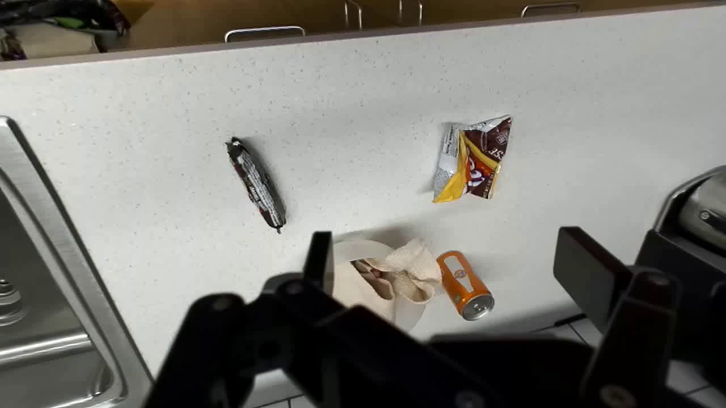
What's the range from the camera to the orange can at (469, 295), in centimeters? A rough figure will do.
Maybe 60 cm.

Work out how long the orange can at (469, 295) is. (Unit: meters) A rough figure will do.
It comes to about 0.11 m.

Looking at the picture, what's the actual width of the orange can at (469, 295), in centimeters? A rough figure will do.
Around 5 cm across.

